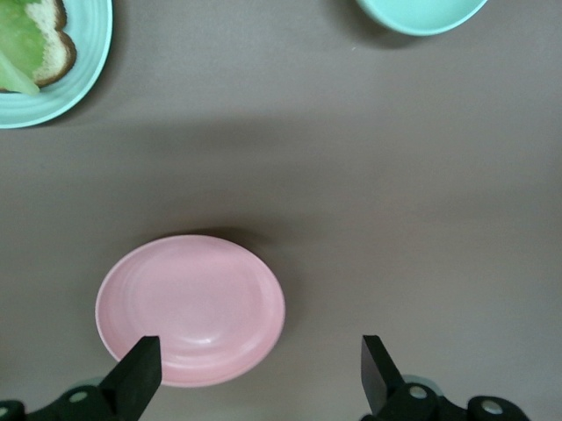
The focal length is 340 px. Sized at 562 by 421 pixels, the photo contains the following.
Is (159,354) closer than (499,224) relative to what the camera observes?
Yes

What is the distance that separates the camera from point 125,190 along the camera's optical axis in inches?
13.09

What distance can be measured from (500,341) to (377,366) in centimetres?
48.2

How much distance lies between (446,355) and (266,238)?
32.6 centimetres

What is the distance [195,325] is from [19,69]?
0.295 meters

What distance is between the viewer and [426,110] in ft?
1.148

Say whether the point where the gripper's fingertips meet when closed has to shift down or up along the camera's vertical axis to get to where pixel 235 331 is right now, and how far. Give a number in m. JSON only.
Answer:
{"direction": "down", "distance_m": 0.078}

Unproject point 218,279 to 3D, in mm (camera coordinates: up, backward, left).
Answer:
(-73, -380, 73)

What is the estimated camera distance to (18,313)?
36.1cm

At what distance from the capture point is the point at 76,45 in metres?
0.277

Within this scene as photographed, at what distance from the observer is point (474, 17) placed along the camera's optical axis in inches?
12.78

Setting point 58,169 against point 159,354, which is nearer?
point 159,354

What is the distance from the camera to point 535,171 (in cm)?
39.6

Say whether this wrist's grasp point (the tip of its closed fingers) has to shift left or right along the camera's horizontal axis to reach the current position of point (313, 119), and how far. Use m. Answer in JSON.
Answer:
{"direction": "right", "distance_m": 0.040}

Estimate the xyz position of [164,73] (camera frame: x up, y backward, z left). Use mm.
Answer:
(126, -301, 106)

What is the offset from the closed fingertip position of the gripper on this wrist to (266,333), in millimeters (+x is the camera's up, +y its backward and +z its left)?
(-78, -234, 10)

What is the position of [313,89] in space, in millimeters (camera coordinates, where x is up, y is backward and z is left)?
(119, -326, -29)

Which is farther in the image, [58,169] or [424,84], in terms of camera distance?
[424,84]

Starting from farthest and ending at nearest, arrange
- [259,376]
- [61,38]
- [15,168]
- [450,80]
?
[259,376]
[450,80]
[15,168]
[61,38]

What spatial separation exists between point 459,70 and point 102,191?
0.375 m

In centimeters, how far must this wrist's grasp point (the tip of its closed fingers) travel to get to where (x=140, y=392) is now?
5.7

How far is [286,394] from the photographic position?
463 mm

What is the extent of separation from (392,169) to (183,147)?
0.717 feet

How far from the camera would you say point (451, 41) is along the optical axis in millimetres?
329

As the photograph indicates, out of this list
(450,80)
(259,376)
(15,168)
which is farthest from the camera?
(259,376)

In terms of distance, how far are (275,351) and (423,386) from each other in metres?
0.355

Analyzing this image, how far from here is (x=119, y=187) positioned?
33.1cm
